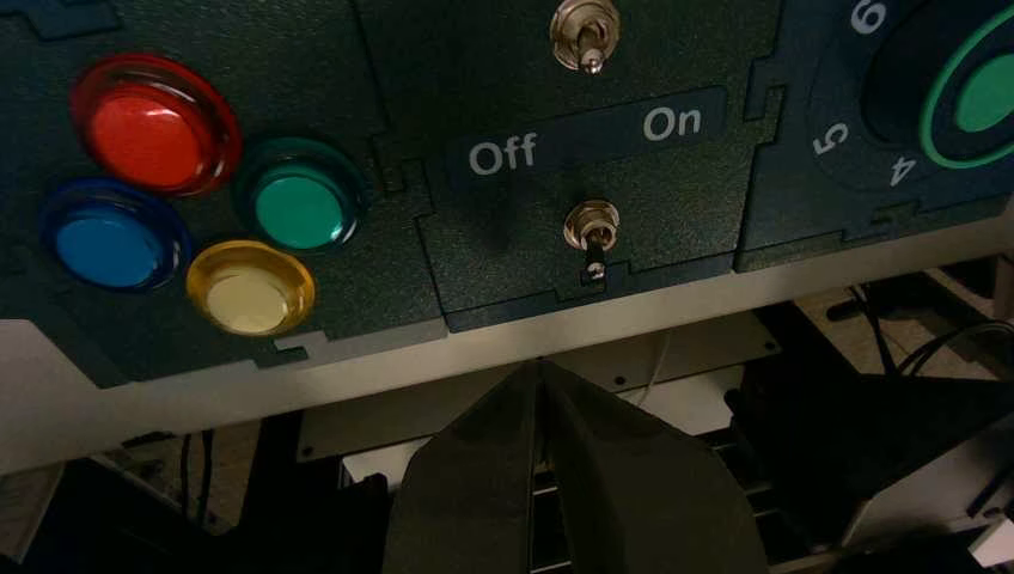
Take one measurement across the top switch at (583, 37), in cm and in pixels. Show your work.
True span ≈ 1.7 cm
Edges: (550, 37), (619, 37)
Apparent span = 619 - 550 = 69 px
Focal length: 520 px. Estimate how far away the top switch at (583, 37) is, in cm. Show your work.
Depth = focal length × true span / apparent span = 520 × 1.7 / 69 = 12.8 cm
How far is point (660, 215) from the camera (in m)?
0.16
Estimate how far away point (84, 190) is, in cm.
12.0
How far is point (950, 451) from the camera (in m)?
0.27
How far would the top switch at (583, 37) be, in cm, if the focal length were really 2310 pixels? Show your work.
Depth = focal length × true span / apparent span = 2310 × 1.7 / 69 = 56.9 cm
